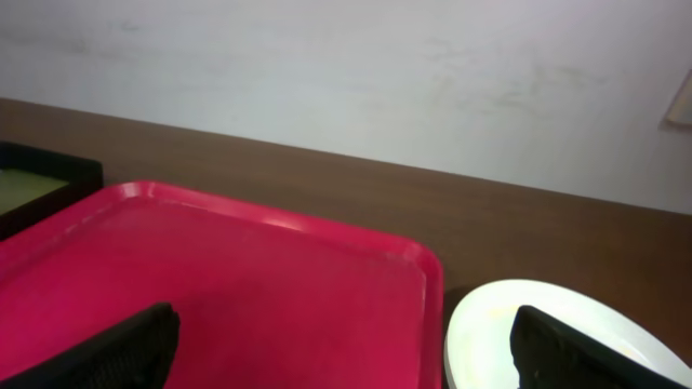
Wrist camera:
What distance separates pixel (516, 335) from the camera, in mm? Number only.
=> 93
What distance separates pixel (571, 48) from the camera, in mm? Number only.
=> 487
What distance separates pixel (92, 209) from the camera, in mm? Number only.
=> 397
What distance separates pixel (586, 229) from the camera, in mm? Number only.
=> 483
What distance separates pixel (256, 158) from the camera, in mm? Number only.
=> 588
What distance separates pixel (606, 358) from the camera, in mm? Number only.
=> 64
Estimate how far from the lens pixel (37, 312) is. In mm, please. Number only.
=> 281
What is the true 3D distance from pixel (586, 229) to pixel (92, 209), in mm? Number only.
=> 631
